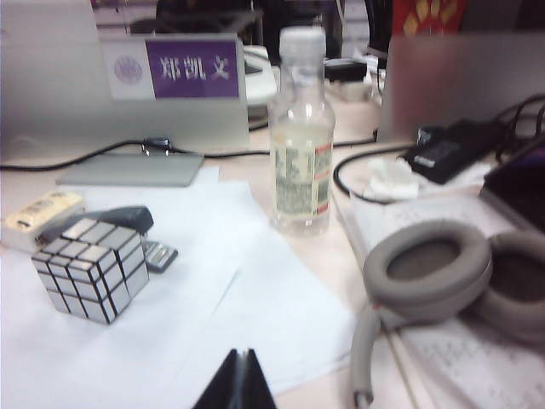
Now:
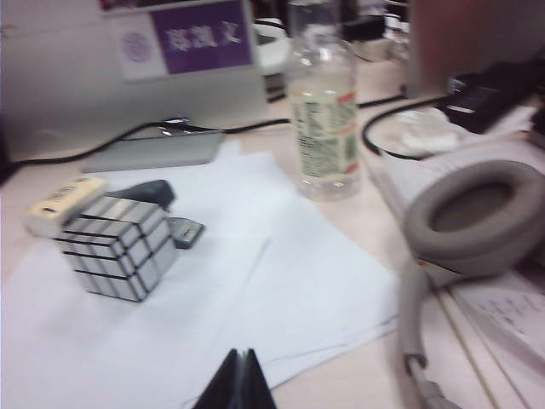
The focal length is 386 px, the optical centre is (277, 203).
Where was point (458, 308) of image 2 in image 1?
[404, 348]
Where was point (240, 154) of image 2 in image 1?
[218, 181]
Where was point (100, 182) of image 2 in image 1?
[77, 199]
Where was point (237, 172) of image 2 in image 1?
[213, 200]
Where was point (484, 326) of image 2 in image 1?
[425, 369]
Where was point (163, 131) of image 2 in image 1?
[144, 150]
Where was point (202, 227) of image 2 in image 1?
[174, 252]
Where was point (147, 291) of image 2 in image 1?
[117, 314]
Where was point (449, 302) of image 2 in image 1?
[397, 342]
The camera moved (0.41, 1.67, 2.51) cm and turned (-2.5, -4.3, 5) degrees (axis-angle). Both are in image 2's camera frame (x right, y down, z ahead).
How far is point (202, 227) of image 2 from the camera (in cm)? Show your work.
Match in image 1: (174, 252)
Lens distortion: small
Corrected for the turn = (174, 252) rotated by (2.5, 4.3, -5) degrees = (209, 242)
Shift in y = 242 - 227 = 15 px
Pixels from centre = 242 - 203 = 39 px
Depth = (focal length * move down - pixels from centre * move ahead) / shift = (386 * 1.67 - 39 * 2.51) / 15 = (644.62 - 97.89) / 15 = 546.73 / 15 = 36.4 cm
